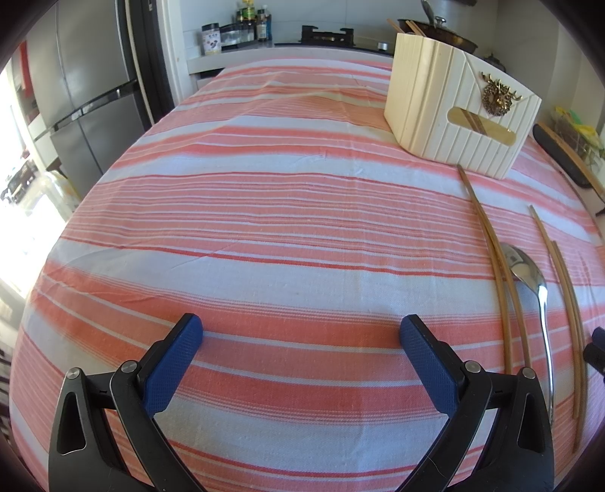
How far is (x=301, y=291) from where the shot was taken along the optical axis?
0.390ft

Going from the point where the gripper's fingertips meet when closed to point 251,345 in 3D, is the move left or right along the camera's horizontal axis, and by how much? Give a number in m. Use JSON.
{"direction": "left", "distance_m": 0.023}

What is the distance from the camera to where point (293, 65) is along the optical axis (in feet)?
1.421

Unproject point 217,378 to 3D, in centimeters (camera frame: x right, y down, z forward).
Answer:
(-3.8, 5.9, 9.2)

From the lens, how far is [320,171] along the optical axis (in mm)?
177

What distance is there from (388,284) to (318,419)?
3.09 inches

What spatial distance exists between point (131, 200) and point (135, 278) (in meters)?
0.088

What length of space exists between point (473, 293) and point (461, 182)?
0.122 m

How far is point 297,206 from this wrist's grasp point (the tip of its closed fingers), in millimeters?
68

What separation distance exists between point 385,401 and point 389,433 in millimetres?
16

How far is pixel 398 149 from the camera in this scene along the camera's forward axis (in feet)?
0.673

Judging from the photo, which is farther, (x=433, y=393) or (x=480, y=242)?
(x=480, y=242)

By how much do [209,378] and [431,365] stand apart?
3.79 inches

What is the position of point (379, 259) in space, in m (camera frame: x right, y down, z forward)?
(0.046, 0.005, 0.131)

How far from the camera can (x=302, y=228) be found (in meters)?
0.143

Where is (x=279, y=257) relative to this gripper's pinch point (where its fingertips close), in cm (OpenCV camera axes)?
(-1.1, -3.1, 0.0)

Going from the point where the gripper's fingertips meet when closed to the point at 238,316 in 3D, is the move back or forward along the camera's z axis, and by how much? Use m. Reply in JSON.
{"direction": "back", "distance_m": 0.020}

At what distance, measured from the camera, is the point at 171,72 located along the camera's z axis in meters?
0.437

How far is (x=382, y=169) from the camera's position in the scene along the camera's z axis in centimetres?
18.2

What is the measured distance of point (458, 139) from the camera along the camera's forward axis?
6.77 inches

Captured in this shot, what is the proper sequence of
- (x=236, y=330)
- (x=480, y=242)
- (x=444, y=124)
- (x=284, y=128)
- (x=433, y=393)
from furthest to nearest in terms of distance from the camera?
1. (x=284, y=128)
2. (x=444, y=124)
3. (x=480, y=242)
4. (x=236, y=330)
5. (x=433, y=393)

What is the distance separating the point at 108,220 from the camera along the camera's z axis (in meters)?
0.152

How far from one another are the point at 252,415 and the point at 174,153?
239mm

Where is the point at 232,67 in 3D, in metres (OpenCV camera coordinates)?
(-0.180, -0.487, 0.462)

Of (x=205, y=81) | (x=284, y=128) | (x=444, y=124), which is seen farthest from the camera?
(x=205, y=81)

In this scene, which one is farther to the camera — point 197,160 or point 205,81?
point 205,81

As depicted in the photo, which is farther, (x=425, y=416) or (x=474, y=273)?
(x=474, y=273)
